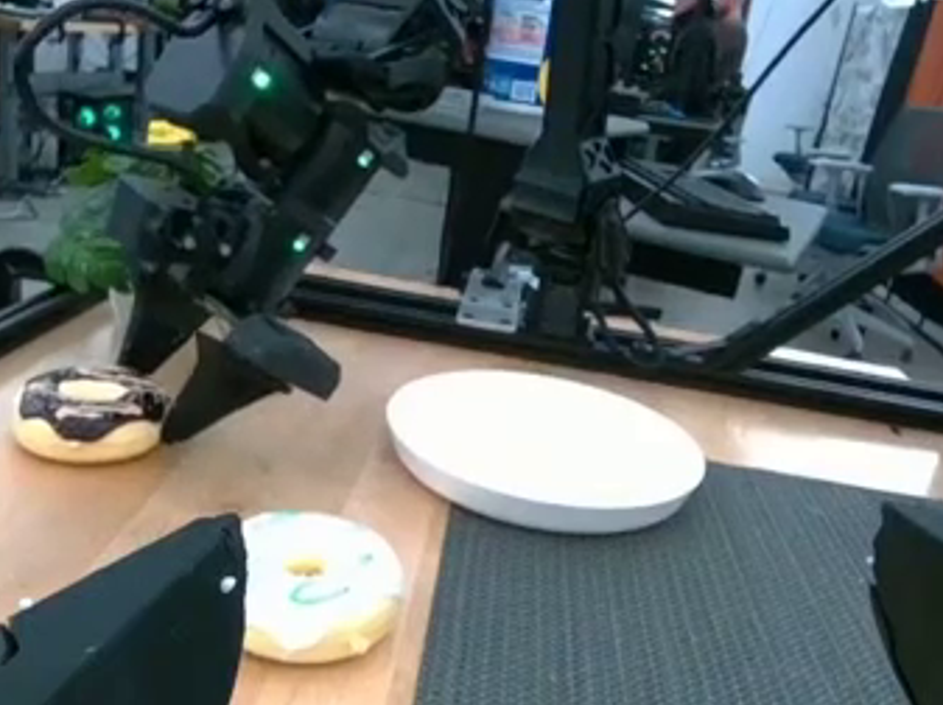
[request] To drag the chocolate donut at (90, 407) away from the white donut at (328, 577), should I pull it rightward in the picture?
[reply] no
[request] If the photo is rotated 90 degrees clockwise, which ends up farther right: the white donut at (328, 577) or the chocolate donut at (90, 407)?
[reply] the chocolate donut
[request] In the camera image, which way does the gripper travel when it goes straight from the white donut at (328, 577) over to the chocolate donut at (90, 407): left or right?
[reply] left
